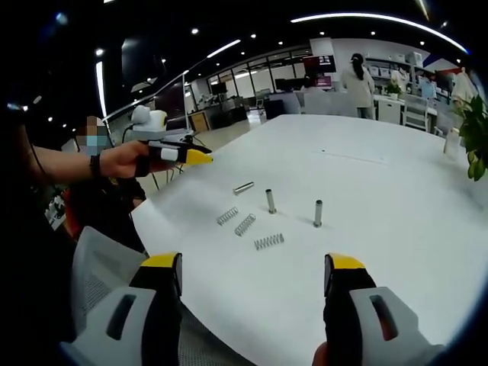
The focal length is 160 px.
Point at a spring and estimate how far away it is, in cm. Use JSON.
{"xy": [241, 229], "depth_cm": 32.4}
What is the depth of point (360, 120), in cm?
78.2
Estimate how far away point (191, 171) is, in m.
0.64
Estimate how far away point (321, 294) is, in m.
0.18
